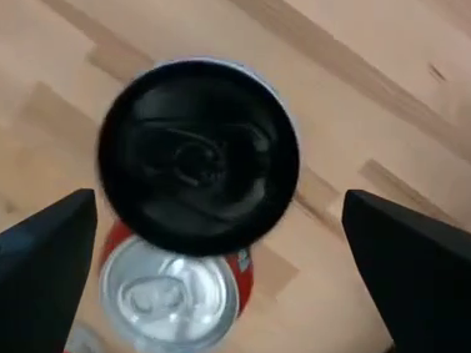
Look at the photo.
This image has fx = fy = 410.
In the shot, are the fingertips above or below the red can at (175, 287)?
above
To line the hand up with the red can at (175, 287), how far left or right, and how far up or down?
left by 1.7 centimetres, down by 4.8 centimetres
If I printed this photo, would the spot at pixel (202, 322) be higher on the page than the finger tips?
no
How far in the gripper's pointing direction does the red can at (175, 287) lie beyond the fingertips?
2.7 centimetres
